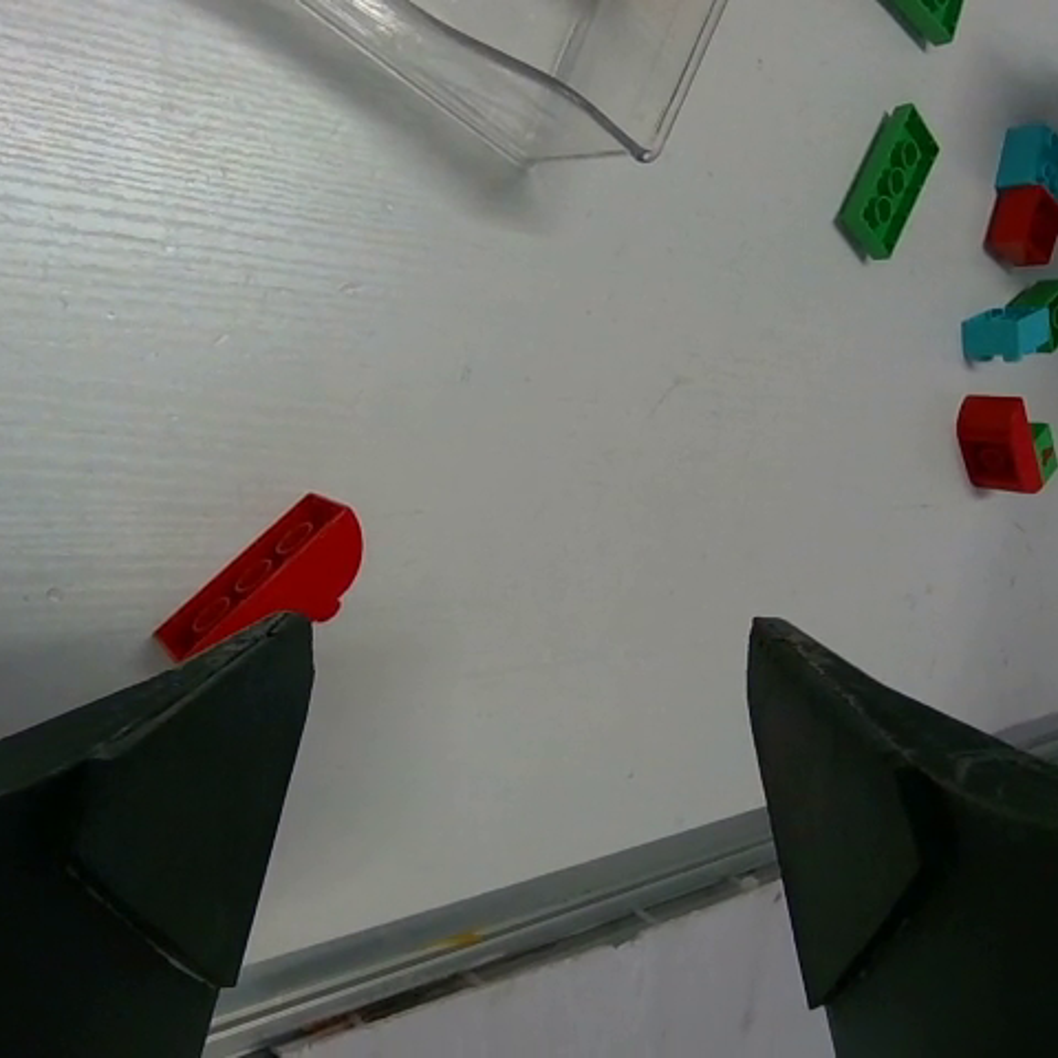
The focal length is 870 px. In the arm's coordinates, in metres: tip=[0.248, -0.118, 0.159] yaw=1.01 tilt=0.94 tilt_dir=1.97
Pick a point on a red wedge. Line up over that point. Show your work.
Red wedge: pixel (265, 578)
Where the gripper would land: (245, 530)
Gap right in the image ≈ -0.004 m
Gap up in the image ≈ -0.011 m
Image right, in the arm's axes = (cos(yaw), sin(yaw)) = (cos(1.01), sin(1.01)) = (0.532, 0.847)
Image up, in the arm's axes = (-sin(yaw), cos(yaw)) = (-0.847, 0.532)
Move = gap right × image right + gap up × image up = -0.004 × (0.532, 0.847) + (-0.011) × (-0.847, 0.532) = (0.007, -0.009) m
Goal = tip + move = (0.248, -0.118) + (0.007, -0.009) = (0.255, -0.127) m
Distance to move = √(0.007² + (-0.009)²) = 0.011 m
Lined up before the move (within 0.02 m)? 0.011 < 0.02, so yes
